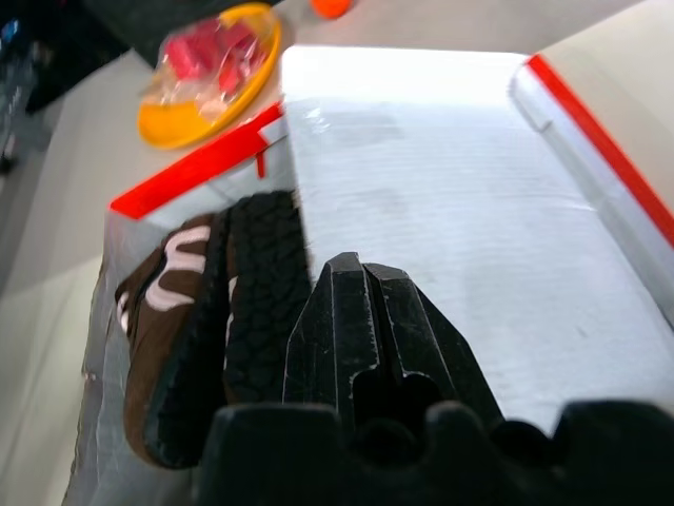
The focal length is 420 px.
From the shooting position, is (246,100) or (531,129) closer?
(531,129)

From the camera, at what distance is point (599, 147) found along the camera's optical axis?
18.7cm

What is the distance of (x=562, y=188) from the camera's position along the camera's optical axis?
0.198 meters

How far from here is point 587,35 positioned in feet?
0.800

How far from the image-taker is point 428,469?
0.050 metres

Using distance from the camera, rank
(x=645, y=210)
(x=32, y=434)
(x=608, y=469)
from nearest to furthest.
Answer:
1. (x=608, y=469)
2. (x=645, y=210)
3. (x=32, y=434)

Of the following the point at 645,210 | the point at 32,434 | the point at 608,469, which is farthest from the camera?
the point at 32,434

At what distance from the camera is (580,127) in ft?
0.644

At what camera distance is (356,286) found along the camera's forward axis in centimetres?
7.5

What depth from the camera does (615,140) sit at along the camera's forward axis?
0.643ft

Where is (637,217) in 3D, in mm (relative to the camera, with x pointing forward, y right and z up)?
(170, 128, 15)

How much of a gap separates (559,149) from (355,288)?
18.7 centimetres

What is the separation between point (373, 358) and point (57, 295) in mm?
453

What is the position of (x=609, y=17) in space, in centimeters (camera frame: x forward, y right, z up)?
(24.6, 16.8, 14.2)

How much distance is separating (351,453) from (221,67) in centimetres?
44.1

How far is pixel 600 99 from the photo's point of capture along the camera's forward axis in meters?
0.214

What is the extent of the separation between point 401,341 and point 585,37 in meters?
0.268

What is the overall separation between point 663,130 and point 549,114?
5.0 centimetres

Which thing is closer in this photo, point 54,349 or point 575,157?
point 575,157

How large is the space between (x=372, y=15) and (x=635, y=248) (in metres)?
0.308

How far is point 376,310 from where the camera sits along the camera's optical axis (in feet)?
0.240

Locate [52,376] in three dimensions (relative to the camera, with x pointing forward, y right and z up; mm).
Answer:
(363, -247, -110)
